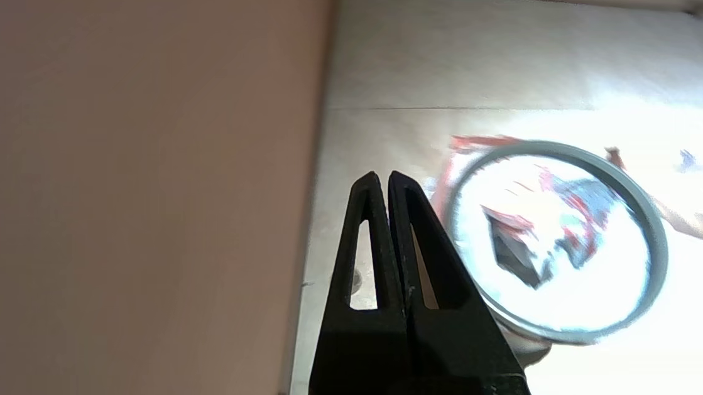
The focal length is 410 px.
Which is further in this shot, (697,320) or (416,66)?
(416,66)

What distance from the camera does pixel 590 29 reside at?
3.393ft

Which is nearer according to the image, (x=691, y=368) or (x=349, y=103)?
(x=691, y=368)

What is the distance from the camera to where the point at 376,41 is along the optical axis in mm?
1079

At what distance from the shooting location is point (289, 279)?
73.0cm

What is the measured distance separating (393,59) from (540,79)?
13.94 inches

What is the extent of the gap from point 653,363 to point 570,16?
85.9 cm

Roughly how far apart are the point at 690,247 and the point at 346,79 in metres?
0.791

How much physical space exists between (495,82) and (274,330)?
29.40 inches

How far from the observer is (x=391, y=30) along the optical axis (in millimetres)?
1095

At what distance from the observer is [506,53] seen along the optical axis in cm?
101.6

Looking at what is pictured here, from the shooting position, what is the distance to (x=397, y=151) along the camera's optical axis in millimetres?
903

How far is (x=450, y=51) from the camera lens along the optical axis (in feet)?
3.392

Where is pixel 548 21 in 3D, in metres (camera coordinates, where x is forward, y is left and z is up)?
(1.066, -0.511, 0.460)

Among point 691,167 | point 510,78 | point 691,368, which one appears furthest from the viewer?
point 510,78

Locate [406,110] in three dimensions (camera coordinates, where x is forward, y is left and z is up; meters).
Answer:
(0.956, -0.127, 0.202)

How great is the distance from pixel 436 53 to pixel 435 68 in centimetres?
5.5

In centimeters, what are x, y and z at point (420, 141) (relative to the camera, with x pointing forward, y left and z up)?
(90.9, -15.1, 12.4)

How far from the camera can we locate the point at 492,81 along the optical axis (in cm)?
97.2

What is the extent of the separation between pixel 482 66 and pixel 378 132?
0.316 m

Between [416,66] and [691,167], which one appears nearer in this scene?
[691,167]

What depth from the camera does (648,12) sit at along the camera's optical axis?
1.054m

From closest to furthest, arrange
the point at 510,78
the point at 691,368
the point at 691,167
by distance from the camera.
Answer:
the point at 691,368, the point at 691,167, the point at 510,78
